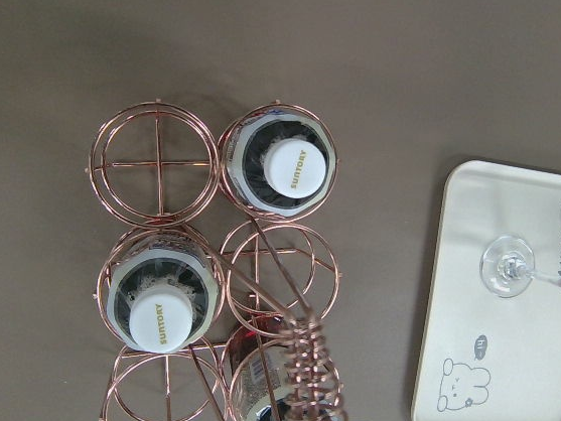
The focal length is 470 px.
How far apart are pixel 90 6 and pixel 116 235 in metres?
0.203

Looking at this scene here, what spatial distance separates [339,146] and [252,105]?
0.316 feet

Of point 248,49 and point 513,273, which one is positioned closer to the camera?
point 248,49

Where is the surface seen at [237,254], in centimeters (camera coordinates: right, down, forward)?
(-4.1, 4.2, 44.7)

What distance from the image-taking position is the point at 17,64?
0.398 m

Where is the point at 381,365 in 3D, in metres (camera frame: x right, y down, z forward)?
(0.106, 0.162, 0.495)

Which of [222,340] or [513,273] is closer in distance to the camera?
[222,340]

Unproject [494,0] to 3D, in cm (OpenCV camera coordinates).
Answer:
(22.9, -22.5, 49.5)

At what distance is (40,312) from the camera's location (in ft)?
1.365

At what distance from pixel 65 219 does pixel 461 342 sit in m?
0.422

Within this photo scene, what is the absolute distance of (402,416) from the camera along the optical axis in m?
0.505

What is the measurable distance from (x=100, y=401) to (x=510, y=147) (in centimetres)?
49.0

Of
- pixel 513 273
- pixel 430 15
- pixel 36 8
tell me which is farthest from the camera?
pixel 513 273

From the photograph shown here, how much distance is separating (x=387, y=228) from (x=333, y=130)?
11.5 centimetres

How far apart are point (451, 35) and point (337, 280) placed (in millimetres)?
282

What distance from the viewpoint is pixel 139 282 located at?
250 millimetres

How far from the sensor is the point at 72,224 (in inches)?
16.42

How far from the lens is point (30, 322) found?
415mm

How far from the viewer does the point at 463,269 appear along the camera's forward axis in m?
0.507

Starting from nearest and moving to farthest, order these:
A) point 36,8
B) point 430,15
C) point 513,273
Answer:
1. point 36,8
2. point 430,15
3. point 513,273

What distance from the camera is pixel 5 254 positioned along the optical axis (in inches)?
16.01

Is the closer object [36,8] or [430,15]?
[36,8]

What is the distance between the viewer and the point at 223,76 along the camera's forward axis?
1.434 feet
